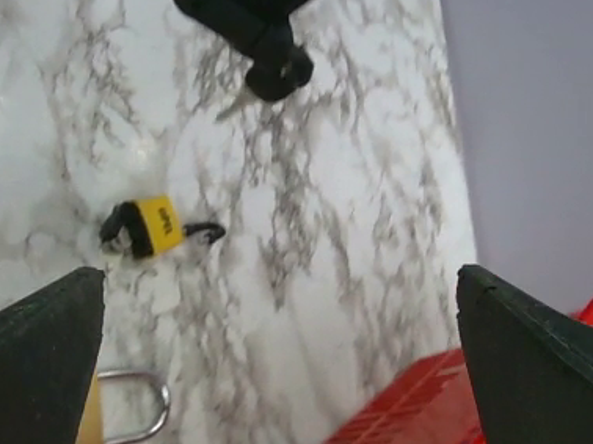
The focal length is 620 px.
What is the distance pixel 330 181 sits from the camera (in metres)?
0.676

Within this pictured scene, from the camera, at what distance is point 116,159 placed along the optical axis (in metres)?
0.521

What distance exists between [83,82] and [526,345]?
49.2 centimetres

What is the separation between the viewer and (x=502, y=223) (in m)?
0.800

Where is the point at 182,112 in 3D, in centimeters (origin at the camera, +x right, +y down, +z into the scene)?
(-10.7, -10.3, 57.6)

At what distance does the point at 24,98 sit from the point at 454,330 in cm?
53.2

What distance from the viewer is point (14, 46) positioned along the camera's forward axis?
1.605ft

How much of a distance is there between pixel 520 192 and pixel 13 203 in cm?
59.5

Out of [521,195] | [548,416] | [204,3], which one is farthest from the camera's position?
[521,195]

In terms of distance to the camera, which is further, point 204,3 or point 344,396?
point 344,396

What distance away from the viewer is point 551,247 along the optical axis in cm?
74.1

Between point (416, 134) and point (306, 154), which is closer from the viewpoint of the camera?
point (306, 154)

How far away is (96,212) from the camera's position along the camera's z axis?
1.633 feet

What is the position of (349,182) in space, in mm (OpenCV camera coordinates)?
(59, -44, 694)

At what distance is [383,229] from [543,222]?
0.683 ft

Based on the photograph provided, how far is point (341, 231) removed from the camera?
666 millimetres

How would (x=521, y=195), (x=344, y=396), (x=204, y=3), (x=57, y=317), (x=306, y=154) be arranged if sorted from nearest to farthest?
(x=57, y=317) < (x=204, y=3) < (x=344, y=396) < (x=306, y=154) < (x=521, y=195)

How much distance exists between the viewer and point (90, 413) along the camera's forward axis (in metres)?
0.439

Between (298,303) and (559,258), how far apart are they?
0.337 m

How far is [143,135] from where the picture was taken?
0.543 m

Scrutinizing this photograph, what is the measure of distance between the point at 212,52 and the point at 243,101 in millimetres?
58

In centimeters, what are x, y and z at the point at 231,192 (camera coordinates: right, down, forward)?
(-6.2, -2.9, 58.8)
